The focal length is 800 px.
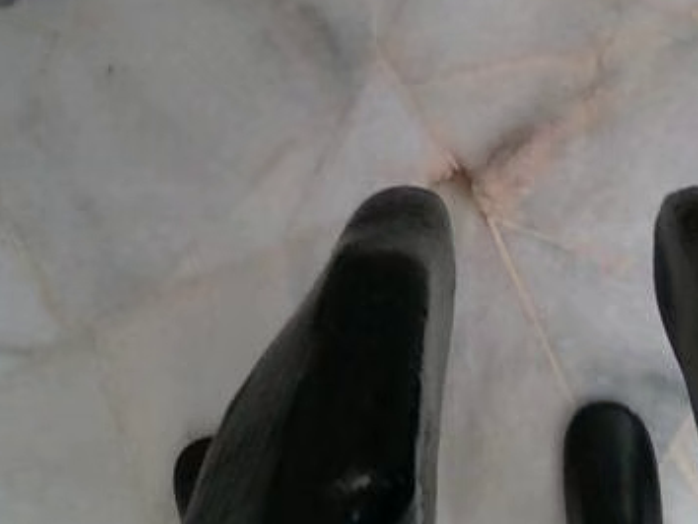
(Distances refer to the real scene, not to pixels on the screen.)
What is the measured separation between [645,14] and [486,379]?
1.166 ft

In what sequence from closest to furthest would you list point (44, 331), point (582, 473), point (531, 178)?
point (582, 473) → point (531, 178) → point (44, 331)

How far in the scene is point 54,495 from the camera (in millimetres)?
744

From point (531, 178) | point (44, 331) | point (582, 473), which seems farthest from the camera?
point (44, 331)

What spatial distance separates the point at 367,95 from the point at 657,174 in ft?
0.888

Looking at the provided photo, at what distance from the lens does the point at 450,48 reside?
717 millimetres

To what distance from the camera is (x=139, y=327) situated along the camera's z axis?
0.747 metres

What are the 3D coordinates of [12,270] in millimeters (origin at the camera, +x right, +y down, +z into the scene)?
(-313, 6, 789)

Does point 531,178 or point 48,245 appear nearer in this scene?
point 531,178

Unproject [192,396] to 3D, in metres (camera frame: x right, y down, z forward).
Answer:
(-0.133, 0.115, 0.726)

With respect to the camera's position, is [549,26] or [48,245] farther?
[48,245]

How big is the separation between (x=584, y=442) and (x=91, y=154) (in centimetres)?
52.4

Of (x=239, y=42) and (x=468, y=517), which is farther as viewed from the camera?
(x=239, y=42)

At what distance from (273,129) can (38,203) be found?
24.0 cm

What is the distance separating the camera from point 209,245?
29.24 inches

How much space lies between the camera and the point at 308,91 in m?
0.746

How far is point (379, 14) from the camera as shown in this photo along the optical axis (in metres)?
0.741

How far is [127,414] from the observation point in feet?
2.423

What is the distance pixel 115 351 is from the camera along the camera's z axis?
749 mm

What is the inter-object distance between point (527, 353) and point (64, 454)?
414 millimetres

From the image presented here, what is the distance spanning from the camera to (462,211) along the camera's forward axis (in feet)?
2.268

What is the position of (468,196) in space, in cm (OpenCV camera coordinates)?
(10.5, -5.8, 69.2)

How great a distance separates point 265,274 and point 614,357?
0.310 meters
